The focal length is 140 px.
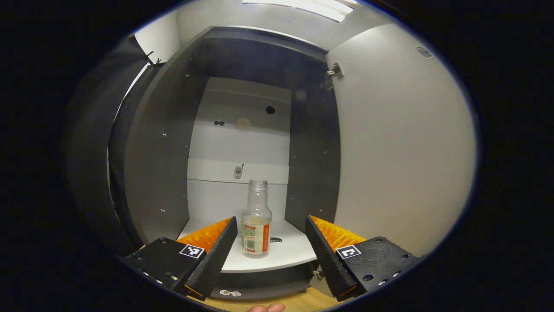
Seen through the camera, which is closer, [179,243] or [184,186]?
[179,243]

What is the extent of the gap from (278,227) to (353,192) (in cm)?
29.1

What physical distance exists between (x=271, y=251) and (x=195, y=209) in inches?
10.46

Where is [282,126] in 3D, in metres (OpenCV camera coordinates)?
(0.025, -0.118, 0.459)

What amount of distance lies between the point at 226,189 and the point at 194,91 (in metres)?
0.336

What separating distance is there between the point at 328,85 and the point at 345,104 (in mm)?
93

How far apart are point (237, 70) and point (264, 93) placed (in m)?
0.133

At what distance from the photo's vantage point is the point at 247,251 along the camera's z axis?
21.7cm

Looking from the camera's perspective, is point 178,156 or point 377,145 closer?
point 377,145

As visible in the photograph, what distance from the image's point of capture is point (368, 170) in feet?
0.614

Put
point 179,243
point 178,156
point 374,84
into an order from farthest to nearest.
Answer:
1. point 178,156
2. point 374,84
3. point 179,243

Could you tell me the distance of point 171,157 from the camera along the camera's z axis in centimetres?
24.2

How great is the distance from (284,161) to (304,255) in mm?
327

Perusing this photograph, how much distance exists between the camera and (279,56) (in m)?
0.277

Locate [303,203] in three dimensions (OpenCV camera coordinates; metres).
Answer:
(0.077, 0.145, 0.363)

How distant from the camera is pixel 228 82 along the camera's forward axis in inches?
15.47

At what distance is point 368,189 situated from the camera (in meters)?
0.183

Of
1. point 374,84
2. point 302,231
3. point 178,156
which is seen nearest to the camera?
point 374,84

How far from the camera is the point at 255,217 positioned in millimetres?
226

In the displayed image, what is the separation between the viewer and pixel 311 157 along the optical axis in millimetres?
347

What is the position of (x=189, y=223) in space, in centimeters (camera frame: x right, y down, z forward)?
(-26.4, 23.1, 31.7)

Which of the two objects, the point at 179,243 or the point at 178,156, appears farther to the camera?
the point at 178,156

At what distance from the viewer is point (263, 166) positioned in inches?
16.92
